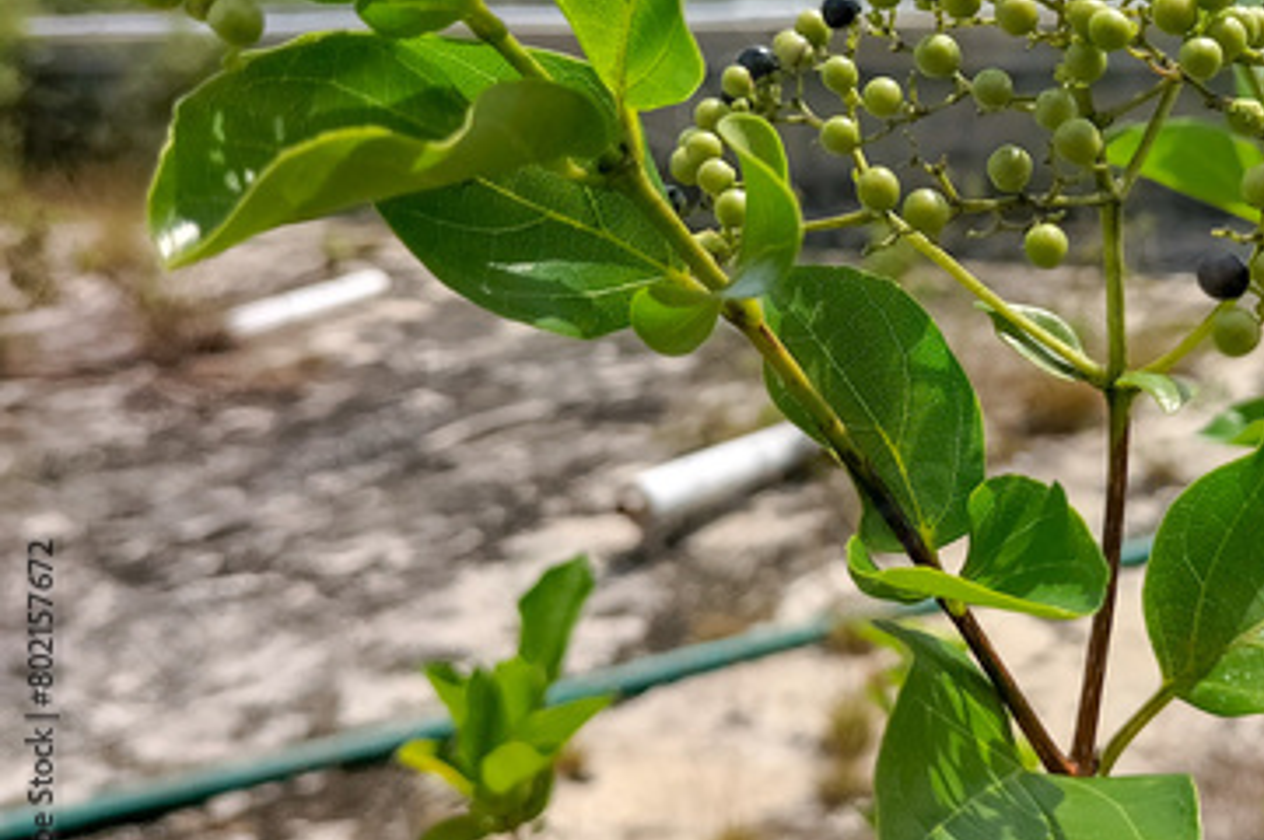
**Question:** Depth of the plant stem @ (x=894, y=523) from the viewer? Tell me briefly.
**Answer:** Depth: 13.4 inches.

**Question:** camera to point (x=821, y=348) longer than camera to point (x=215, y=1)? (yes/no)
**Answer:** Yes.

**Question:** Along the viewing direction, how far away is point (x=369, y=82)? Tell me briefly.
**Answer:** The camera is 12.3 inches from point (x=369, y=82).

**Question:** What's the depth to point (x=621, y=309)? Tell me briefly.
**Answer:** The depth is 13.5 inches.

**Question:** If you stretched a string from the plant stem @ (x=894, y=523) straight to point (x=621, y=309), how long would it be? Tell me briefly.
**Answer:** Around 2.0 inches, point to point.

